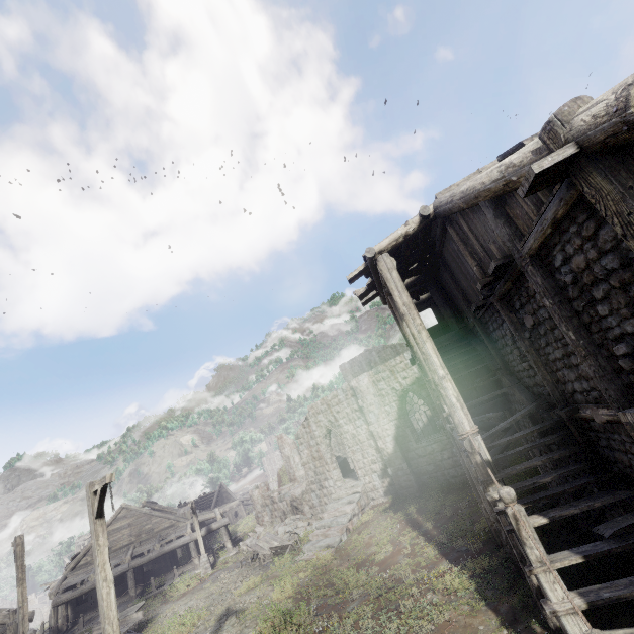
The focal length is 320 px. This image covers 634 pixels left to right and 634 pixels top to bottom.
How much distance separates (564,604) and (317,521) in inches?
820

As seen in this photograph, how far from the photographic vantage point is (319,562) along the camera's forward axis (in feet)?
52.5

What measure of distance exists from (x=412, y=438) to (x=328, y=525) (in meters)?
7.08

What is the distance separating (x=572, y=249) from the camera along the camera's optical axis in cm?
447

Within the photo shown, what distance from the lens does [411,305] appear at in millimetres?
8589

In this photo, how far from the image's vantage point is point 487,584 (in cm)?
867

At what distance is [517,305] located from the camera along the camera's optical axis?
7.12m

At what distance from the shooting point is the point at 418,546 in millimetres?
13670

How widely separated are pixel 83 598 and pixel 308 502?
20.3 metres

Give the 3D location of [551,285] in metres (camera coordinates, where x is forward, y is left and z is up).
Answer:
(5.28, -3.85, 0.51)

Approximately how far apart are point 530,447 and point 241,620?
44.3 ft

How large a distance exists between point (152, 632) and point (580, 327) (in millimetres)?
21668

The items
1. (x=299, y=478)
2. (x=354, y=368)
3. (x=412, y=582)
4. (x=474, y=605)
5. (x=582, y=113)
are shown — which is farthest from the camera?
(x=354, y=368)

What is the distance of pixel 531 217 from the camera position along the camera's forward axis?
16.9 ft

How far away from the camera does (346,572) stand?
14.1 metres

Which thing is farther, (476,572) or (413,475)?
(413,475)

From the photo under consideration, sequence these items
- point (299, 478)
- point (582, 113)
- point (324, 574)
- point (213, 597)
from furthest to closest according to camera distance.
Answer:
1. point (299, 478)
2. point (213, 597)
3. point (324, 574)
4. point (582, 113)

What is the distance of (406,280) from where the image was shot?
13.3 metres

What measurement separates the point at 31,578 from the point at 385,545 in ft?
352

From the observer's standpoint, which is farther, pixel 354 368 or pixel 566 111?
pixel 354 368

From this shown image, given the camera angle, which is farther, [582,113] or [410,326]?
[410,326]

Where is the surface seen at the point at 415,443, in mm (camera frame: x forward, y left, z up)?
(18883, -5740, -7404)

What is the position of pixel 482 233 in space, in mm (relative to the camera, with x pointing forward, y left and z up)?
(7176, -3695, 1865)
